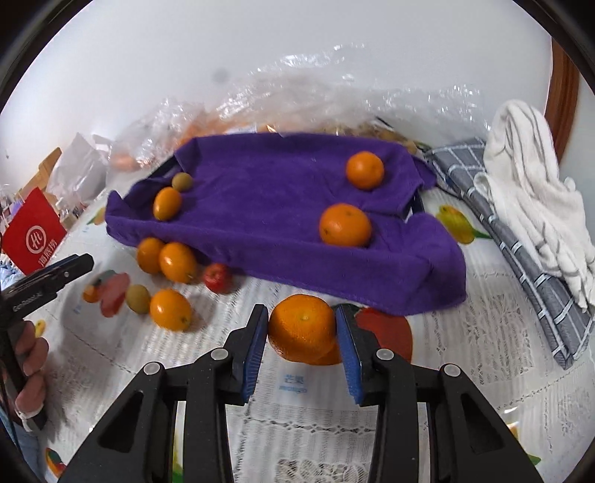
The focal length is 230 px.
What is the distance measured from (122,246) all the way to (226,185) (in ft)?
0.50

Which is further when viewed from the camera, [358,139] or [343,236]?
[358,139]

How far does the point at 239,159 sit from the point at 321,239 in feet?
0.66

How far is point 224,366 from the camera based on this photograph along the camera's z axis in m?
0.07

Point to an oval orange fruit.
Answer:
(167, 203)

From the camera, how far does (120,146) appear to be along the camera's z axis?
31.2 cm

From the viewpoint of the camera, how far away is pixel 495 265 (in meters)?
0.17

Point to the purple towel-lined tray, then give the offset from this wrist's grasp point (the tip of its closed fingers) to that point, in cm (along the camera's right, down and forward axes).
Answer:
(260,222), offset (-4.1, -6.6, 8.6)

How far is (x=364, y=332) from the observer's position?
0.304 feet

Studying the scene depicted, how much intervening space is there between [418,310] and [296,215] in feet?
0.45

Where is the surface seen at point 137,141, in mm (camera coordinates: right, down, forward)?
(-313, -214, 315)

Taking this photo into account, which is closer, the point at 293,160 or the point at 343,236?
the point at 343,236

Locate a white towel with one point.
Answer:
[527, 178]

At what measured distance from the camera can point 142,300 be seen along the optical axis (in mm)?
151

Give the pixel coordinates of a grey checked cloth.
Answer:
[509,241]

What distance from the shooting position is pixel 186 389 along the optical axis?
6.4 cm

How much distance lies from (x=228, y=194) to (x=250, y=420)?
0.23 meters

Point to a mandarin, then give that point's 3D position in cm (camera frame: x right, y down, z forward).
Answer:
(302, 328), at (0.0, 3.8, 11.1)

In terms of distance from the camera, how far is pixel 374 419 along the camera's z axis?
105 mm

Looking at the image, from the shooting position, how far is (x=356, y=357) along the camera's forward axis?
0.255 feet

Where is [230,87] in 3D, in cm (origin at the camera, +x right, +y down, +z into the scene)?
(-13.4, -31.2, 33.3)

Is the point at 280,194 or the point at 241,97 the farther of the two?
the point at 241,97

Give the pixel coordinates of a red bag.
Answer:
[33, 230]
